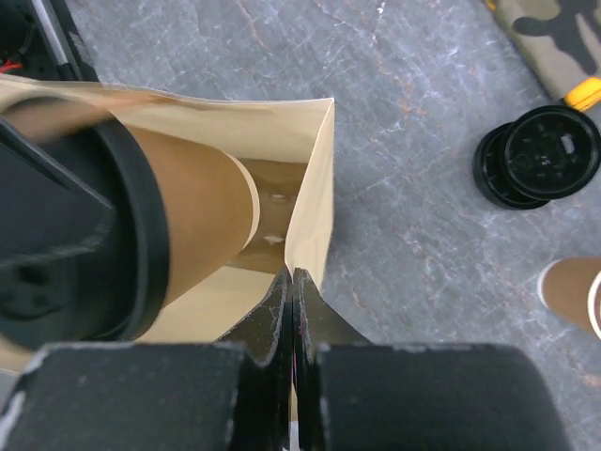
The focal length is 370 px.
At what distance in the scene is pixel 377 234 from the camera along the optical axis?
0.401 m

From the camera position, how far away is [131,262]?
10.9 centimetres

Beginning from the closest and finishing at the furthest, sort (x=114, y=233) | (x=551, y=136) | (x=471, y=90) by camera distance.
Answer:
(x=114, y=233), (x=551, y=136), (x=471, y=90)

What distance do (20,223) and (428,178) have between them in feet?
1.252

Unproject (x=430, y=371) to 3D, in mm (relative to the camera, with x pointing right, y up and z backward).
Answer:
(12, -13, -33)

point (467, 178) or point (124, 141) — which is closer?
point (124, 141)

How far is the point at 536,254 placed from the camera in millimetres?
397

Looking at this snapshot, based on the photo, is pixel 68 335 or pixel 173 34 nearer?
pixel 68 335

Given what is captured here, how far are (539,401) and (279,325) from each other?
65mm

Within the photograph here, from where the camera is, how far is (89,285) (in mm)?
107

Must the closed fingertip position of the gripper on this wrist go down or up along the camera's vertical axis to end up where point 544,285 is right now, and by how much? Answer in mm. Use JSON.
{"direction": "down", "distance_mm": 42}

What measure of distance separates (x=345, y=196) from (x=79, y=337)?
1.036 ft

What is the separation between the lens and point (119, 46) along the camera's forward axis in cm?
40.5

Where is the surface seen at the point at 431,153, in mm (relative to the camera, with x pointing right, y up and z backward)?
(144, 79, -399)

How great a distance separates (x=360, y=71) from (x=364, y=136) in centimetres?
7.1

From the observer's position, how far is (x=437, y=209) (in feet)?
1.309

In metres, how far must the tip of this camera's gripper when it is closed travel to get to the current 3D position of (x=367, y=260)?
0.264

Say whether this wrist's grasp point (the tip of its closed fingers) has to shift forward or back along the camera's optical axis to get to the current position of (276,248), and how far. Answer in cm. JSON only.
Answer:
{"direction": "forward", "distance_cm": 13.1}

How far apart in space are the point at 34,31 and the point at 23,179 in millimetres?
443

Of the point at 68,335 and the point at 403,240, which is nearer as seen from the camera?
the point at 68,335

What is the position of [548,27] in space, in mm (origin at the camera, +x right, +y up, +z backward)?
(250, 199, -364)

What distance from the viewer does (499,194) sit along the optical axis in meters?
0.365

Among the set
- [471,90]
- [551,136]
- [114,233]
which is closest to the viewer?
[114,233]

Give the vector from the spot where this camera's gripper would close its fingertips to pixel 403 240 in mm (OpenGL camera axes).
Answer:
(116, 6, -251)

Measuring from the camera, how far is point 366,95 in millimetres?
399

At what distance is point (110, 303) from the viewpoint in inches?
4.37

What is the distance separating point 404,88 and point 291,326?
0.368 meters
